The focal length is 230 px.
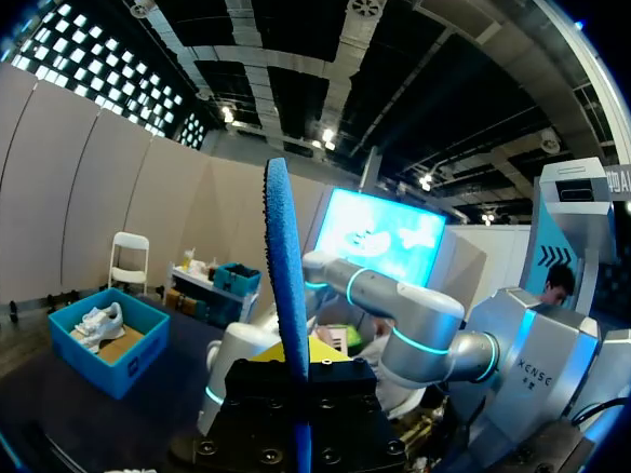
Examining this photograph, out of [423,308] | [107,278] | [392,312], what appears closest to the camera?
[423,308]

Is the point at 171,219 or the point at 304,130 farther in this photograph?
the point at 304,130

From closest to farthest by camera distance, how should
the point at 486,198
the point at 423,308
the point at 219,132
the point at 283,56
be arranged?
the point at 423,308, the point at 283,56, the point at 486,198, the point at 219,132

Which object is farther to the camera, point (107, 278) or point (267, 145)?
point (267, 145)

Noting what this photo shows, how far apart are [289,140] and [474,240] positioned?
5922mm

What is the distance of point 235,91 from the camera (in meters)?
5.178

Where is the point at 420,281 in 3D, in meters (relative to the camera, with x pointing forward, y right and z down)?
(1.628, 0.826, 0.339)

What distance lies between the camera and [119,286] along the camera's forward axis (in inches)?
75.66

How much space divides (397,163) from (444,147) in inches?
63.18

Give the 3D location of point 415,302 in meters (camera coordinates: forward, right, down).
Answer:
(0.356, 0.174, 0.112)

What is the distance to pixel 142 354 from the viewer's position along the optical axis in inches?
18.27

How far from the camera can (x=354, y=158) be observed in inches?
274.77

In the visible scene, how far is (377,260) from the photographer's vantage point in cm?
185.2

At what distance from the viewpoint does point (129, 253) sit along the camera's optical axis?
2001 mm

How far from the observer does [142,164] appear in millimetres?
1831

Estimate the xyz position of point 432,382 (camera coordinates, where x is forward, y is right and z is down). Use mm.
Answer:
(321, 224, 267)

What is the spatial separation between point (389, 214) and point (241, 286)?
1.332m

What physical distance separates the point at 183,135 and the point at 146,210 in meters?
5.228

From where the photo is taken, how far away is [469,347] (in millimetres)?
353

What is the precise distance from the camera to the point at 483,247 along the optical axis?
267.6 centimetres

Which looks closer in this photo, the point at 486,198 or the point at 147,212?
the point at 147,212

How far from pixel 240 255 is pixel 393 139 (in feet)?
16.335

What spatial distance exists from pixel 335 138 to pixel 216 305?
6.045 m
